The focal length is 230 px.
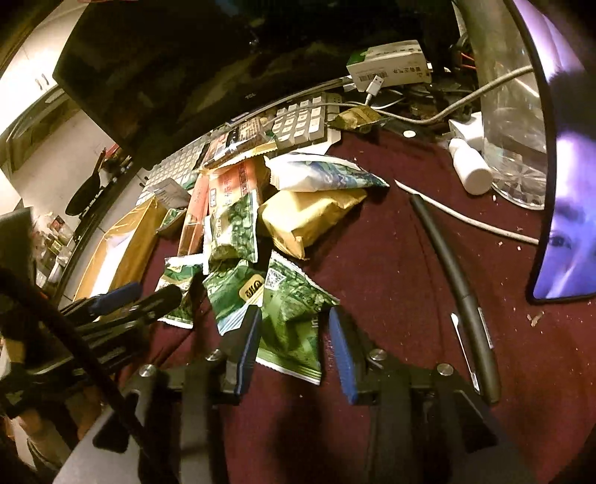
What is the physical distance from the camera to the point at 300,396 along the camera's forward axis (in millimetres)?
104

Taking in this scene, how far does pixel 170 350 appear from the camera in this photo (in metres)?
0.160

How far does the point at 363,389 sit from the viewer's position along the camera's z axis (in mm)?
63

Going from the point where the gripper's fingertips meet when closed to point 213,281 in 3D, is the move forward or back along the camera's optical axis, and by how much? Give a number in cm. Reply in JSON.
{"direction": "forward", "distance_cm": 3.3}

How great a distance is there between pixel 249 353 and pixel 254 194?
111 millimetres

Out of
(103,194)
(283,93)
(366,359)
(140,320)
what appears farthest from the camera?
(103,194)

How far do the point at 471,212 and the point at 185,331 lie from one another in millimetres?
231

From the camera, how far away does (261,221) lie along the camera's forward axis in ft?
0.523

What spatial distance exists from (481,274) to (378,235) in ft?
0.233

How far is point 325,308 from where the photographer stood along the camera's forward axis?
0.124m

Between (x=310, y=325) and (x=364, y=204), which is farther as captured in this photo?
(x=364, y=204)

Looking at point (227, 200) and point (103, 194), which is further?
point (103, 194)

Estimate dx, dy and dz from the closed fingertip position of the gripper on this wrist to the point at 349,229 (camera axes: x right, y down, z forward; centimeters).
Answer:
(3.6, -5.2, 2.5)

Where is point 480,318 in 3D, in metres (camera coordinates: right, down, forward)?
(0.087, 0.031, 0.079)

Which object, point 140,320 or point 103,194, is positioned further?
point 103,194

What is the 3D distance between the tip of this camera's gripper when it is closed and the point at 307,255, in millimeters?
44

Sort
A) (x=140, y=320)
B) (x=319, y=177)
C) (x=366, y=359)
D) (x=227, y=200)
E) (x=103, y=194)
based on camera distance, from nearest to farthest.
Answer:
(x=366, y=359) → (x=140, y=320) → (x=319, y=177) → (x=227, y=200) → (x=103, y=194)

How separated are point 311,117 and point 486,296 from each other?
0.258m

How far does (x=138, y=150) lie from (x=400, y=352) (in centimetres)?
59.6

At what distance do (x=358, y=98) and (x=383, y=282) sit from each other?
0.815 feet

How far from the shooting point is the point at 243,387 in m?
0.068

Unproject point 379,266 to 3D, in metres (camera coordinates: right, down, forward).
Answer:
(0.049, 0.009, 0.129)

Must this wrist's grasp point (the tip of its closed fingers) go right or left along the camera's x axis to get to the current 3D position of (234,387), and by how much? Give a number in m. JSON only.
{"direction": "left", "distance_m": 0.021}

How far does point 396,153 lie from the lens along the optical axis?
0.180 metres

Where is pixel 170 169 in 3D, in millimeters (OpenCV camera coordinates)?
(-245, -162, 380)

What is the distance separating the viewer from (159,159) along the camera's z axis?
43.4cm

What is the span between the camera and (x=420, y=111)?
18.2cm
